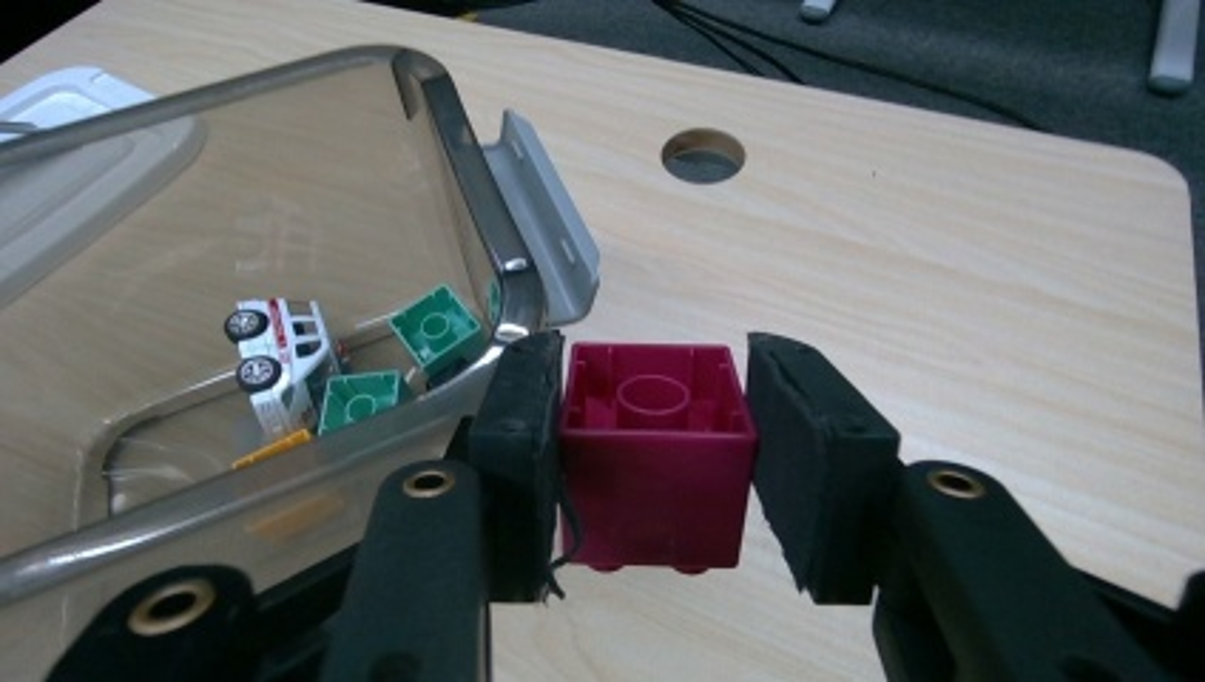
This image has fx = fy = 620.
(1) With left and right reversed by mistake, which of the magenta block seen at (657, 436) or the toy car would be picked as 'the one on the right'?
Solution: The toy car.
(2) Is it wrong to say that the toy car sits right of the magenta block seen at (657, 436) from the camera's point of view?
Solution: Yes.
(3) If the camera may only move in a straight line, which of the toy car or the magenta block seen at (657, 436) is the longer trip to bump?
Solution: The toy car.
